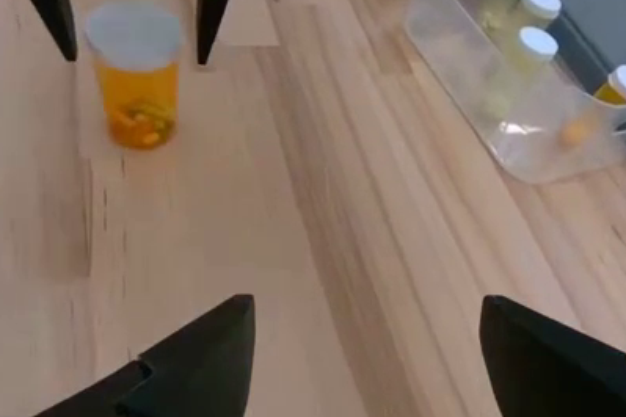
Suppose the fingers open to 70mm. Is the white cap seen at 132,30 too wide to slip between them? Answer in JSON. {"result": false}
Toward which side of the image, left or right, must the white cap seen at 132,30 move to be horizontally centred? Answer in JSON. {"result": "right"}
